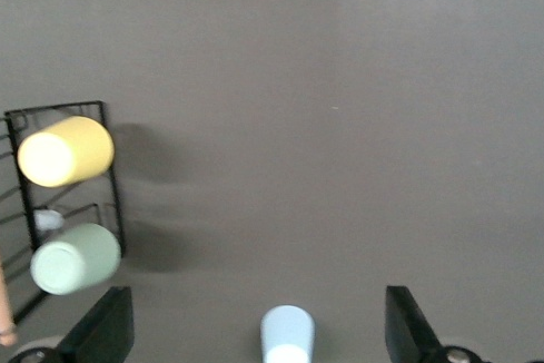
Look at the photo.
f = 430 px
the yellow cup width across:
6.8 cm
the yellow cup maximum length:
11.1 cm
